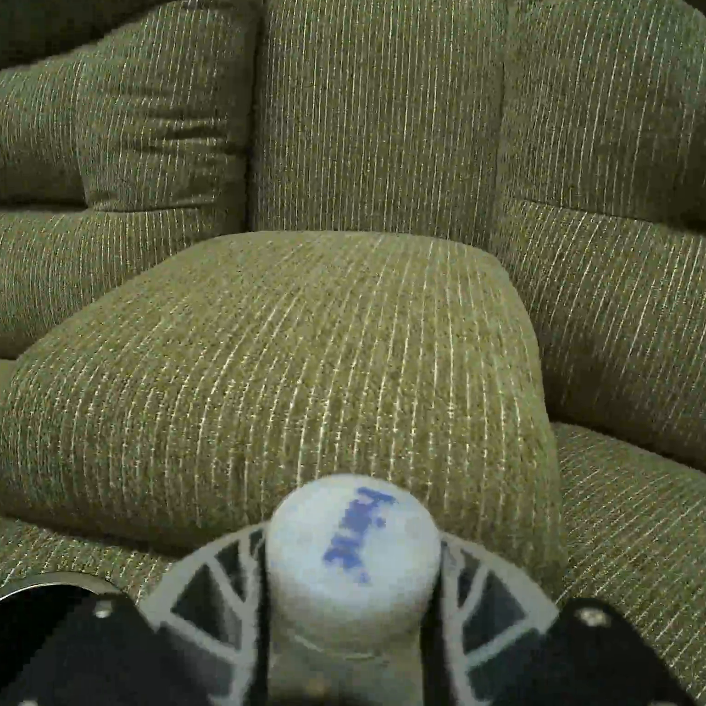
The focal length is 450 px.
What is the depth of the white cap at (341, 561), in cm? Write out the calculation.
True span ≈ 3.5 cm
Opposite edges: (266, 555), (438, 570)
Apparent span = √((438 − 266)² + (570 − 555)²) = 173 px
Distance = focal length × true span / apparent span = 450 × 3.5 / 173 = 9.1 cm
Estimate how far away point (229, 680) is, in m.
0.06
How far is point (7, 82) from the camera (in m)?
0.44
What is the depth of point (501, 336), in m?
0.25
